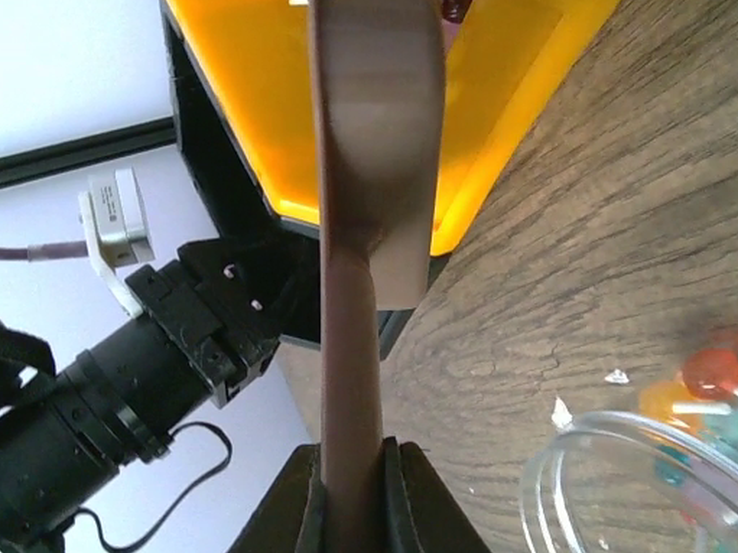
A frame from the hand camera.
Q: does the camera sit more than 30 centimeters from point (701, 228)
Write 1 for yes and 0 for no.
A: 0
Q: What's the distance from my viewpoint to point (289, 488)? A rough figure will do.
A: 7 centimeters
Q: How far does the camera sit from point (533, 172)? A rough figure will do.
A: 20 centimeters
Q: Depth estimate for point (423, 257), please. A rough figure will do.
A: 13 centimeters
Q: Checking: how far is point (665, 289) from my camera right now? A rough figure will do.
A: 17 centimeters
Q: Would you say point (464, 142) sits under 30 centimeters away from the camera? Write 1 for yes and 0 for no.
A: 1
